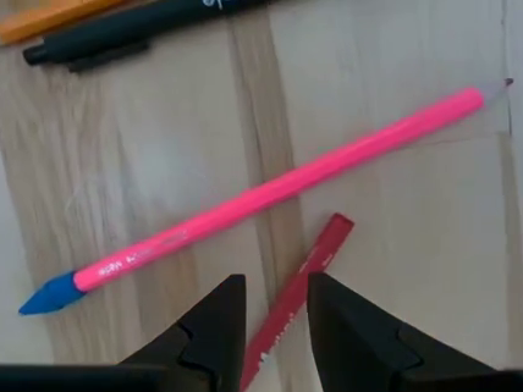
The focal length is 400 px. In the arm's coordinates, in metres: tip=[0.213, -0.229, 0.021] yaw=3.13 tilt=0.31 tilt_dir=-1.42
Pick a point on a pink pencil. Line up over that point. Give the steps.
Pink pencil: pixel (264, 197)
Spot straight below the gripper: (275, 273)
Offset right in the image ≈ -0.003 m
Offset up in the image ≈ 0.027 m
Image right, in the arm's axes = (cos(yaw), sin(yaw)) = (cos(3.13), sin(3.13)) = (-1.000, 0.012)
Image up, in the arm's axes = (-sin(yaw), cos(yaw)) = (-0.012, -1.000)
Move = offset right · image right + offset up · image up = -0.003 · (-1.000, 0.012) + 0.027 · (-0.012, -1.000) = (0.003, -0.027) m
New position = tip + move = (0.213, -0.229) + (0.003, -0.027) = (0.216, -0.256) m
Distance to move = √(0.003² + (-0.027)²) = 0.027 m
Lined up already (within 0.02 m)? 0.027 ≥ 0.02, so no
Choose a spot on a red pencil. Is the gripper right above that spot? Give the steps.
Red pencil: pixel (324, 249)
Spot straight below the gripper: (275, 273)
Offset right in the image ≈ 0.017 m
Offset up in the image ≈ 0.008 m
Image right, in the arm's axes = (cos(yaw), sin(yaw)) = (cos(3.13), sin(3.13)) = (-1.000, 0.012)
Image up, in the arm's axes = (-sin(yaw), cos(yaw)) = (-0.012, -1.000)
Move = offset right · image right + offset up · image up = 0.017 · (-1.000, 0.012) + 0.008 · (-0.012, -1.000) = (-0.017, -0.008) m
New position = tip + move = (0.213, -0.229) + (-0.017, -0.008) = (0.196, -0.237) m
Distance to move = √((-0.017)² + (-0.008)²) = 0.019 m
Lined up (within 0.02 m)? 0.019 < 0.02, so yes
